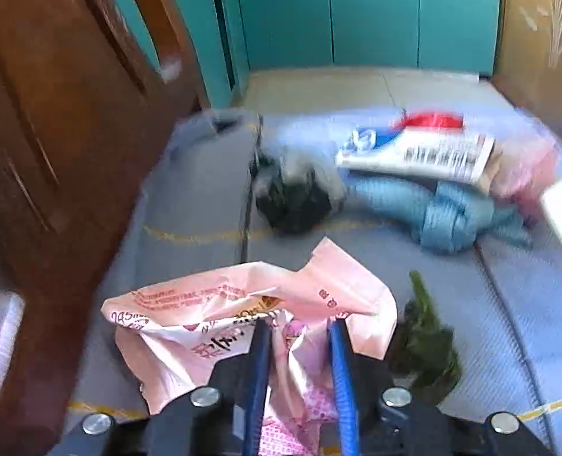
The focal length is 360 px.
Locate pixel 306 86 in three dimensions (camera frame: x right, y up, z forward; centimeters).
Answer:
(11.0, 65.3, 154.7)

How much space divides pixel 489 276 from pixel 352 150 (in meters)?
0.155

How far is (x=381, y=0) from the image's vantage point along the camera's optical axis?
4.455ft

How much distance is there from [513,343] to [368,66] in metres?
1.713

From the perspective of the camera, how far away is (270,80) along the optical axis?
1643mm

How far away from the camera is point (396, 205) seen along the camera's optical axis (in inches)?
9.10

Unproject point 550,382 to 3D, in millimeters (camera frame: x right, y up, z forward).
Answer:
(149, -85, 141)

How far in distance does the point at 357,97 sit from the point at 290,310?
1467mm

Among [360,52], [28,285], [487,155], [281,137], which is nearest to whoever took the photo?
[28,285]

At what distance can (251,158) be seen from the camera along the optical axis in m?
0.343

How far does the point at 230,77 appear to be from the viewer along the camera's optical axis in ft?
4.535

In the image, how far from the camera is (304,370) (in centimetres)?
10.8

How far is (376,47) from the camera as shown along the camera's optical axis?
5.019ft

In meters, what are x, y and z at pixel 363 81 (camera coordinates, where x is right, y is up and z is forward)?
(0.381, 0.693, 1.547)

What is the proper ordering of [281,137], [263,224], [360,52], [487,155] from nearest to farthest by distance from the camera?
[487,155] → [263,224] → [281,137] → [360,52]

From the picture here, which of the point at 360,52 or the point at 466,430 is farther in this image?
the point at 360,52

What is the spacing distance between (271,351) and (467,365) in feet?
0.404

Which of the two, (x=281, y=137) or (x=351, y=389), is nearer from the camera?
(x=351, y=389)

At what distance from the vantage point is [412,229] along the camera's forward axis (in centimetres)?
23.5

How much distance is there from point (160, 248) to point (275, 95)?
4.540 feet

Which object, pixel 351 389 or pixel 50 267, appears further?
pixel 50 267

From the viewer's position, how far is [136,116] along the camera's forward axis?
0.760 ft

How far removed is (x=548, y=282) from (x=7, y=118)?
0.320 metres
